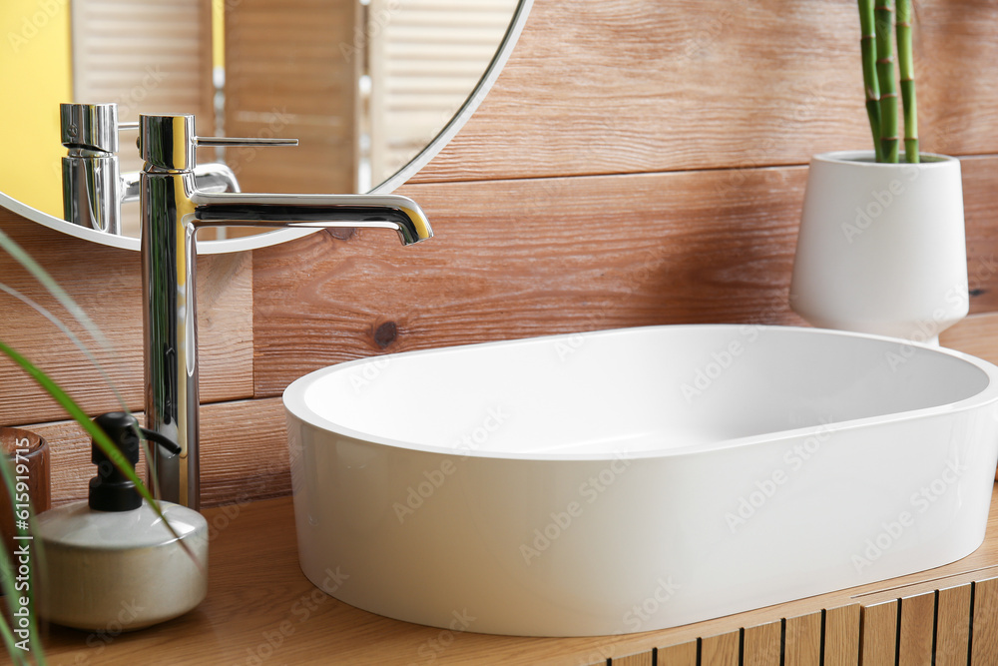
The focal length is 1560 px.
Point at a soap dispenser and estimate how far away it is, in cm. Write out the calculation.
Location: (120, 548)
Opposite edges: (116, 630), (128, 414)
Size in the image = √((128 - 116)² + (630 - 414)²) = 216 px
Real size ≈ 14.4 cm
Depth = focal length · real size / size in the image = 1560 · 14.4 / 216 = 104.0 cm
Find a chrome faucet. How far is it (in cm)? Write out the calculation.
Location: (178, 270)
Opposite edges: (151, 479), (264, 141)
Size in the image = √((264 - 151)² + (479 - 141)²) = 356 px
Real size ≈ 25.2 cm
Depth = focal length · real size / size in the image = 1560 · 25.2 / 356 = 110.4 cm
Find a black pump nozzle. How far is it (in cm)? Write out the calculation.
Location: (110, 474)
Opposite edges: (107, 510), (132, 415)
Size in the image = √((132 - 107)² + (510 - 415)²) = 98 px
Real size ≈ 6.6 cm
Depth = focal length · real size / size in the image = 1560 · 6.6 / 98 = 105.1 cm
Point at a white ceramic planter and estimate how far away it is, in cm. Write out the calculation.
Location: (882, 247)
Opposite edges: (870, 153), (894, 336)
Size in the image = √((894 - 870)² + (336 - 153)²) = 185 px
Real size ≈ 17.0 cm
Depth = focal length · real size / size in the image = 1560 · 17.0 / 185 = 143.4 cm
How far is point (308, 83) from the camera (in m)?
1.289
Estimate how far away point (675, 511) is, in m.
1.058
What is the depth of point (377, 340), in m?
1.372
